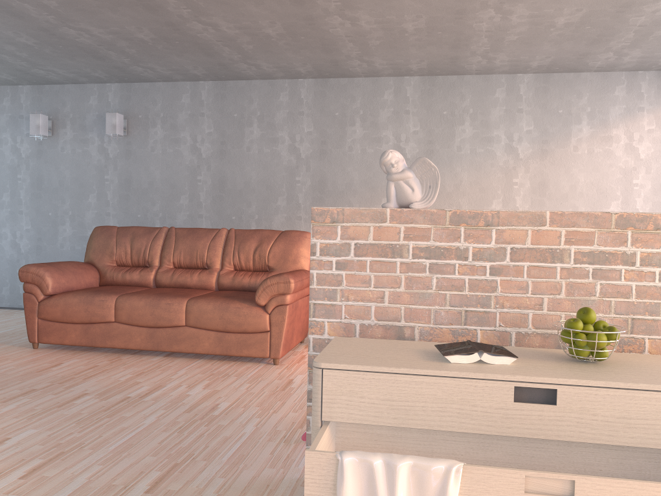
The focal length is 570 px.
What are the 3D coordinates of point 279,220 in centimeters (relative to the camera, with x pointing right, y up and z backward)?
(-52, 28, -583)

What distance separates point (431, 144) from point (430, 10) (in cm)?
180

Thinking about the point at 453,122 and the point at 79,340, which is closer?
the point at 79,340

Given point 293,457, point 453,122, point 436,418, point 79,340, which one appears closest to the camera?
point 436,418

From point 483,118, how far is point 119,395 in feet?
13.1

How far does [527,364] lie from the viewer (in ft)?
5.29

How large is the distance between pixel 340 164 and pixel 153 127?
2.03 m

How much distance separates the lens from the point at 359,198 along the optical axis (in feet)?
18.6

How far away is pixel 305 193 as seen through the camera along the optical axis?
577cm

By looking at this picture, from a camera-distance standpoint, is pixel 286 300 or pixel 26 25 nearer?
pixel 286 300

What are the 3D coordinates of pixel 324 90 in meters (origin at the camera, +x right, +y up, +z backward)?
(-0.06, 1.57, -5.70)

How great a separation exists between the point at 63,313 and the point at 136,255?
86cm

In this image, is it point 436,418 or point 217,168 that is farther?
point 217,168

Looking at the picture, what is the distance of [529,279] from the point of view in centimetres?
191

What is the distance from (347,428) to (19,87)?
619 cm

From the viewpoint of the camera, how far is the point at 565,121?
5.32m

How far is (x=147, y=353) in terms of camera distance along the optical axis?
14.3ft

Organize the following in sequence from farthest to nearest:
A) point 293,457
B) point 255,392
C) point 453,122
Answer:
point 453,122
point 255,392
point 293,457

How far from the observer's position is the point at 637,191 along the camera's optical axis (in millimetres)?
5224

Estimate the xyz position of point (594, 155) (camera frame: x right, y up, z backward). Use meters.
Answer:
(2.43, 0.85, -5.28)

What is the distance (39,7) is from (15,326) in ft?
9.52

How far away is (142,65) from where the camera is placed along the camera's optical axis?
212 inches

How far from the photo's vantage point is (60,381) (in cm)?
353
